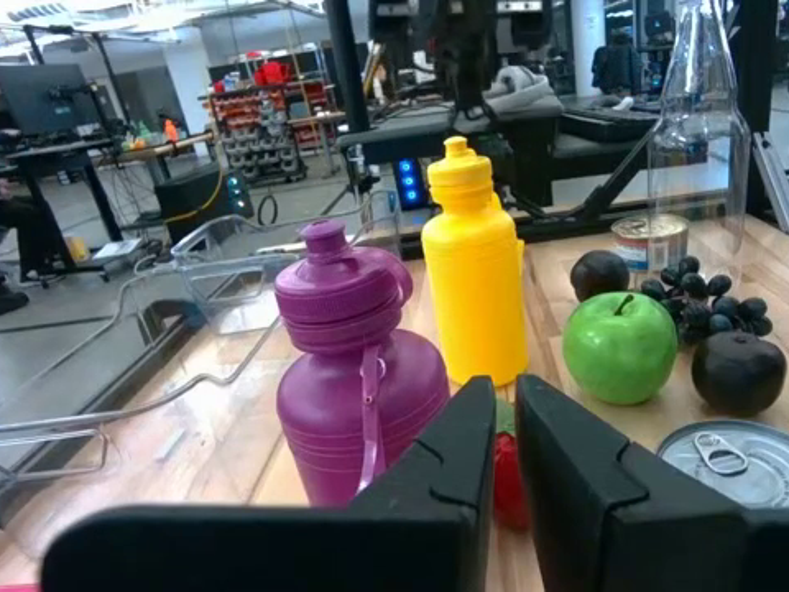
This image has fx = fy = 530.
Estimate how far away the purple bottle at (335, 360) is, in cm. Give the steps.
Actual size: about 5.7 cm
Edge pixels: (280, 381), (412, 332)
Size in pixels = sqrt((412 - 280)^2 + (381 - 332)^2) = 141 px
Depth = focal length * actual size / size in pixels = 530 * 5.7 / 141 = 21.4 cm
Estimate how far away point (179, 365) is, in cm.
56.2
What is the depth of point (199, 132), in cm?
487.4
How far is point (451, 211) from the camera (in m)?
0.39
